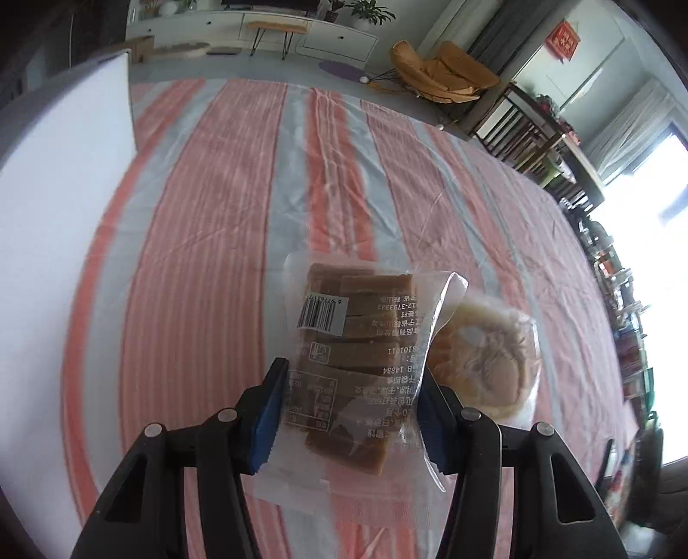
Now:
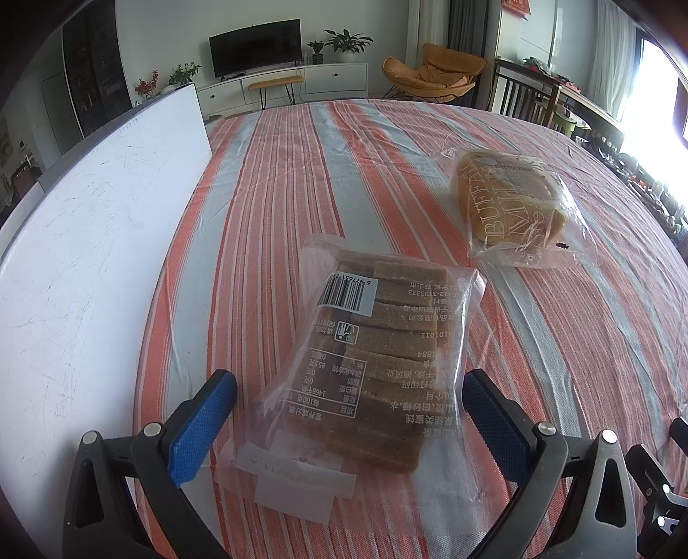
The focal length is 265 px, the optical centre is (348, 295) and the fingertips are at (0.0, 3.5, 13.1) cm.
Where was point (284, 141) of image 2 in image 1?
[228, 157]
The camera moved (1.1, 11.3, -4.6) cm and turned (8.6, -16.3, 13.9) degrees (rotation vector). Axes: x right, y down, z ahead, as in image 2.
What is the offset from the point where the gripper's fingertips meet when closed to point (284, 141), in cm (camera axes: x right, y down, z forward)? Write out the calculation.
Match in image 1: (228, 157)
Lens distortion: too large to triangulate
Depth by eye ≈ 25.9 cm
Right of the camera ≈ -7.2 cm
Down from the camera ≈ -17.6 cm
From the fingertips = (right, down, depth) - fingertips = (-7.2, -17.6, 25.9) - (0.0, 3.5, 13.1) = (-7.2, -21.1, 12.8) cm
Would the fingertips close on that exact spot? no
